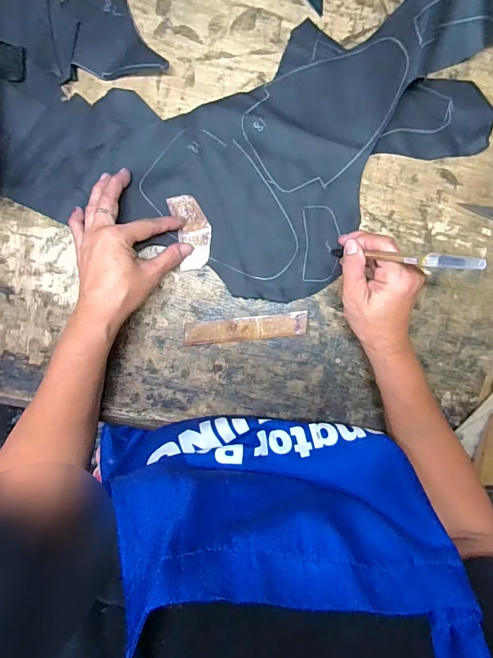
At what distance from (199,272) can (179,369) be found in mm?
102

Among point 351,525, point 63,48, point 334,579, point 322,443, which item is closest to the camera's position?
point 334,579

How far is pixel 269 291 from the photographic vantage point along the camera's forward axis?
1.295 ft

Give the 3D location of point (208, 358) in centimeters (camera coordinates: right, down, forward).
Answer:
(-4.0, 3.1, 40.1)

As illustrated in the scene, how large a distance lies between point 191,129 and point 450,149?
0.844 ft

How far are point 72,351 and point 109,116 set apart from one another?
0.233 metres

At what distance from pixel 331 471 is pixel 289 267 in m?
0.197

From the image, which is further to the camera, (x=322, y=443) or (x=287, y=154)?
(x=287, y=154)

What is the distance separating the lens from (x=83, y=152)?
375mm

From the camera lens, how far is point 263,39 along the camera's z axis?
37.8 cm

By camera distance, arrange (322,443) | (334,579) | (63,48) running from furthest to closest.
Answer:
(63,48)
(322,443)
(334,579)

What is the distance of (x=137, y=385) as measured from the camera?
1.311 ft

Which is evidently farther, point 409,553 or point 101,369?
point 101,369

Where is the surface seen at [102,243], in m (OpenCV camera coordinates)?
(-0.122, -0.073, 0.329)

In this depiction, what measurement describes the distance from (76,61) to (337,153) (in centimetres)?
26.7

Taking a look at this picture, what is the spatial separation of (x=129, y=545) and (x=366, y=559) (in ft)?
0.475

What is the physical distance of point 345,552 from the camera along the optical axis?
24.0 centimetres

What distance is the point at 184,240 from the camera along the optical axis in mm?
385

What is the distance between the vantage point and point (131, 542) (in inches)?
9.22

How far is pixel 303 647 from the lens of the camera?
201 mm

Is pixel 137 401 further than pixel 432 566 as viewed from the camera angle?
Yes

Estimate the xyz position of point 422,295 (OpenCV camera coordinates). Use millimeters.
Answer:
(183, -34, 401)

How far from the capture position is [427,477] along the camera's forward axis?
0.341 m
